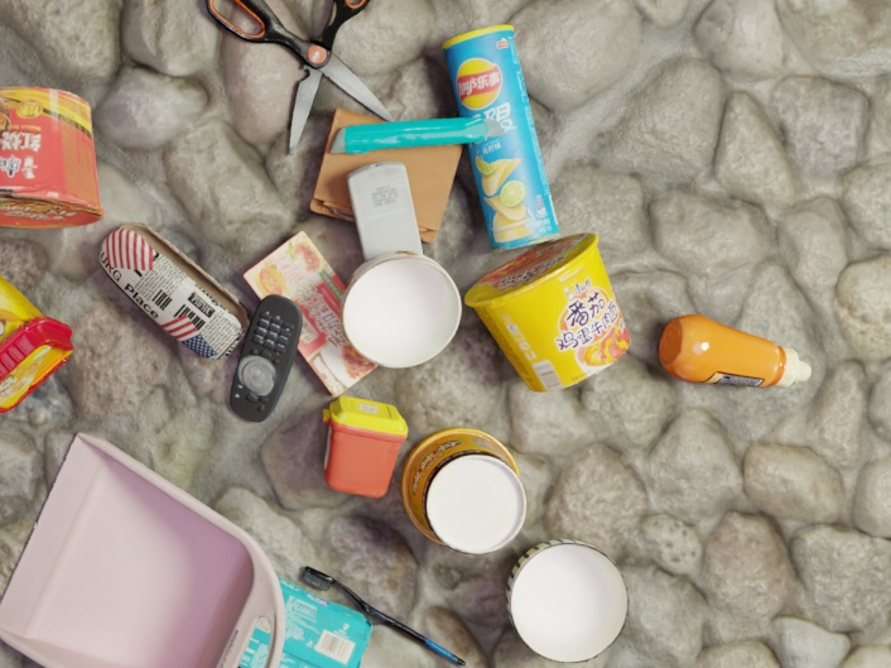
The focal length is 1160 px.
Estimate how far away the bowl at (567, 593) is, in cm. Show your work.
Edge pixels: (567, 539), (567, 662)
Physical size across the line of sight ≈ 12.1 cm
Size in pixels = 662 - 539 = 123 px
Distance from the camera = focal length · physical size / size in pixels = 1160 · 12.1 / 123 = 114.1 cm
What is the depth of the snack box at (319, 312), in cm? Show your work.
Edge pixels: (272, 251), (365, 376)
Physical size across the line of sight ≈ 15.4 cm
Size in pixels = √((365 - 272)² + (376 - 251)²) = 156 px
Distance from the camera = focal length · physical size / size in pixels = 1160 · 15.4 / 156 = 114.5 cm
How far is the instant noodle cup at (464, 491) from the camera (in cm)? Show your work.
Edge pixels: (464, 428), (464, 553)
Physical size across the line of sight ≈ 12.0 cm
Size in pixels = 553 - 428 = 125 px
Distance from the camera = focal length · physical size / size in pixels = 1160 · 12.0 / 125 = 111.4 cm
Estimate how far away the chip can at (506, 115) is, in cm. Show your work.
Edge pixels: (476, 29), (525, 246)
Physical size across the line of sight ≈ 21.6 cm
Size in pixels = √((525 - 476)² + (246 - 29)²) = 222 px
Distance from the camera = focal length · physical size / size in pixels = 1160 · 21.6 / 222 = 112.9 cm
